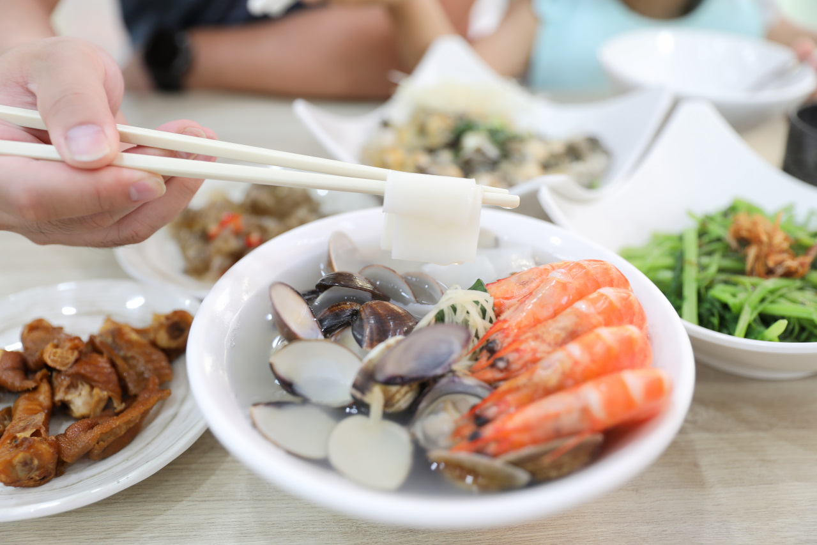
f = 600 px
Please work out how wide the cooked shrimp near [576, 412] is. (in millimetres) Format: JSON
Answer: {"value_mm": 16}
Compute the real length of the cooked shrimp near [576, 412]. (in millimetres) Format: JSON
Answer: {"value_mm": 81}
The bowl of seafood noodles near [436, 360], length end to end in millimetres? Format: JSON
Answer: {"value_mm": 205}
